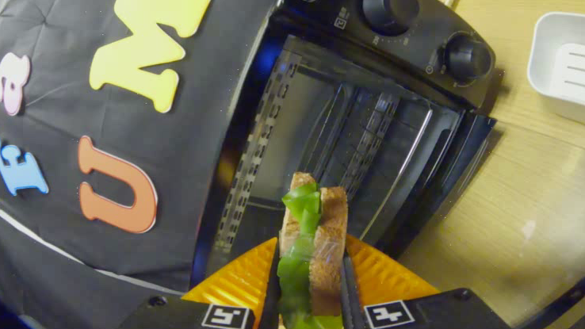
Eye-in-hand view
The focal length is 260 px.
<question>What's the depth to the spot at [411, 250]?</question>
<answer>238 mm</answer>
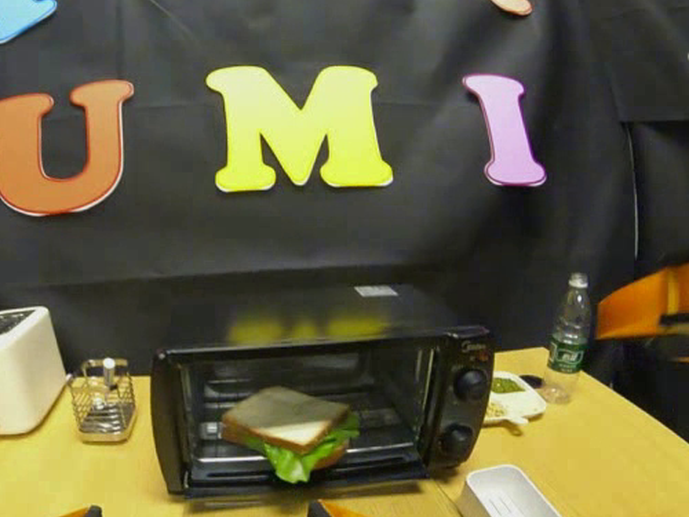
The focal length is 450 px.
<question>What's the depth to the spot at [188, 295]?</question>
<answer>743 mm</answer>
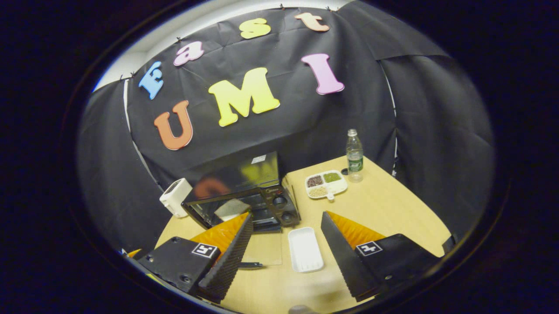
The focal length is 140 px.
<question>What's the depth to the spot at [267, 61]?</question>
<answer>569 mm</answer>
